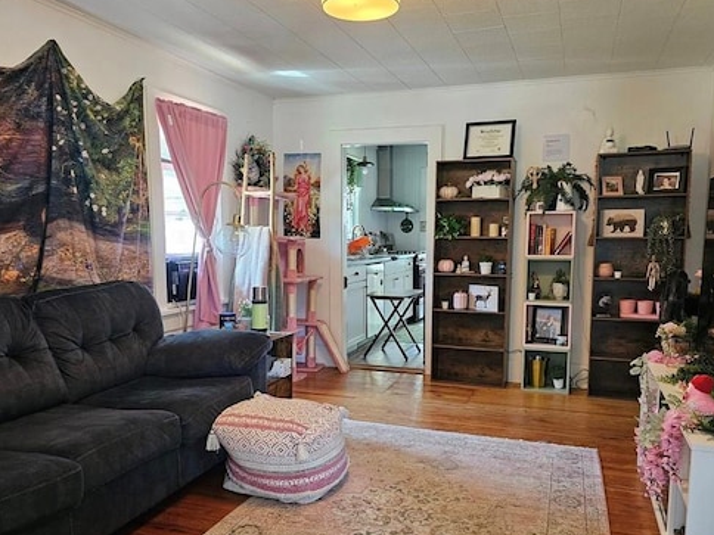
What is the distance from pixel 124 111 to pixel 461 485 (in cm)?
292

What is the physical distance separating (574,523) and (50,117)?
3239 mm

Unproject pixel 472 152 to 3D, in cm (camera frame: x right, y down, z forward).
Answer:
(97, -96, 499)

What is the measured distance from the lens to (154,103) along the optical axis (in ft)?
13.0

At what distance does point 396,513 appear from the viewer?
2.55 metres

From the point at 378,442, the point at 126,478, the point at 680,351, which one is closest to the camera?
the point at 126,478

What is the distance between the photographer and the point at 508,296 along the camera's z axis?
16.2 feet

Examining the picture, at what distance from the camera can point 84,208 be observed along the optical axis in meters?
3.35

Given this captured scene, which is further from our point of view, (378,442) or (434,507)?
(378,442)

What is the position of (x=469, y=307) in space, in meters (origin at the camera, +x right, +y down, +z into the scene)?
(0.97, 0.35, 5.06)

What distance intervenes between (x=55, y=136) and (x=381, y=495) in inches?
98.6

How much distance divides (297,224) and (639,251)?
2920mm

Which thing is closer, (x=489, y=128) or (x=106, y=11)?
(x=106, y=11)

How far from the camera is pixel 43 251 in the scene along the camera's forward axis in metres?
3.10

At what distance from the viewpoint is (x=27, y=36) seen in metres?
3.08

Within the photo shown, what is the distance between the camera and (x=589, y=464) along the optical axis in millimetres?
3144

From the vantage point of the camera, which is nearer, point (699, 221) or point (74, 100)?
point (74, 100)

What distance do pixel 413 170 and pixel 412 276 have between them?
1.48m

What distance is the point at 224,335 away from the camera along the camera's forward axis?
3267 millimetres

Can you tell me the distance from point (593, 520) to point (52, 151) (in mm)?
3210

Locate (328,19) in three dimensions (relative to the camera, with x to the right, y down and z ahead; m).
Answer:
(-0.16, -1.39, 3.39)

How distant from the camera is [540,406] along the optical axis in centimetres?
430

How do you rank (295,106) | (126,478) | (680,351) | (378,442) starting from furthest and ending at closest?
(295,106) > (378,442) > (680,351) > (126,478)
